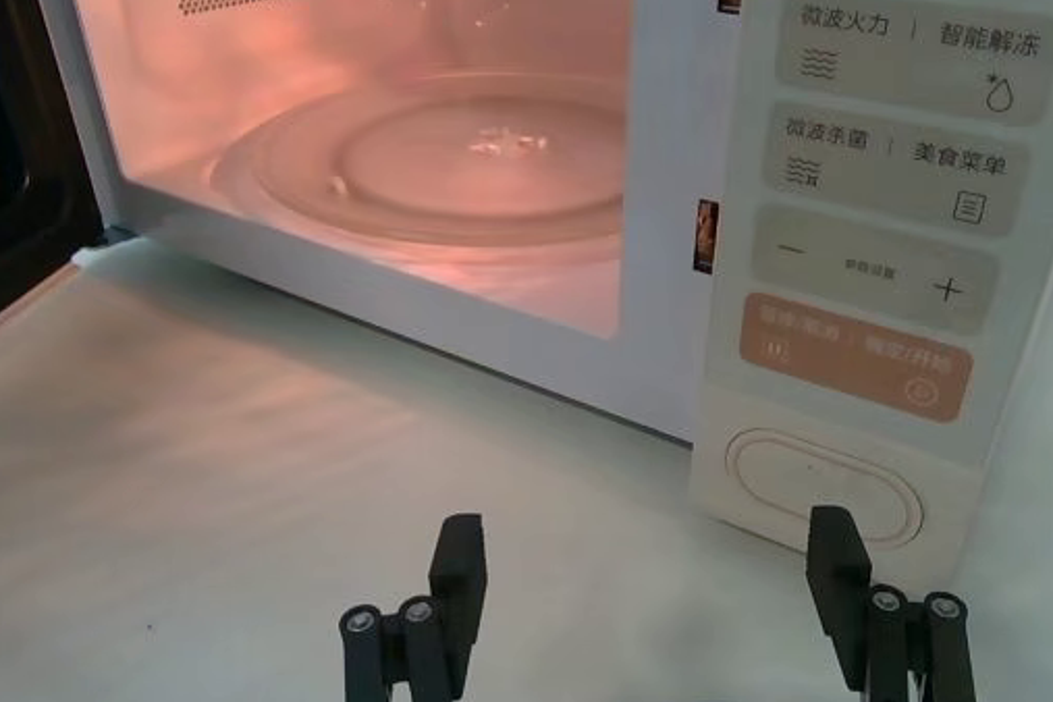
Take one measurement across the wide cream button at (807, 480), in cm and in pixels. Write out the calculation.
Physical size: about 5.9 cm
Edges: (726, 450), (920, 523)
Apparent size = sqrt((920 - 726)^2 + (523 - 450)^2) = 207 px
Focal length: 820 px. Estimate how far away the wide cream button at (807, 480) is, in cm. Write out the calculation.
Depth = focal length * physical size / apparent size = 820 * 5.9 / 207 = 23.4 cm
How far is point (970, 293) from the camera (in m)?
0.194
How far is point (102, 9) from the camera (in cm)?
38.0
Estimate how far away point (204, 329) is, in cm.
37.7
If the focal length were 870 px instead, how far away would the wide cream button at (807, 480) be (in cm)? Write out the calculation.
Depth = focal length * physical size / apparent size = 870 * 5.9 / 207 = 24.8 cm
